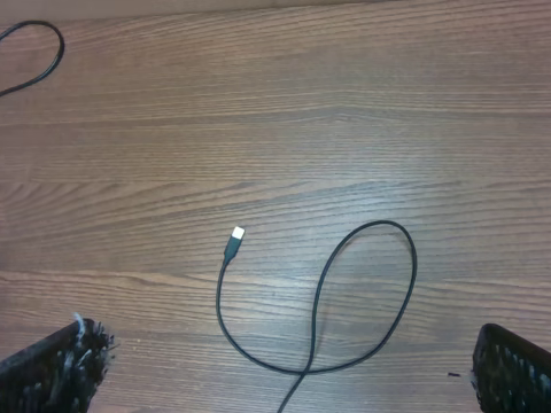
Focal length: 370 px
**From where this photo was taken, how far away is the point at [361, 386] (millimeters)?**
approx. 425 millimeters

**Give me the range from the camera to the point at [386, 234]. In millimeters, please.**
approx. 447 millimeters

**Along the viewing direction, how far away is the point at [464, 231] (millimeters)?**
approx. 432 millimeters

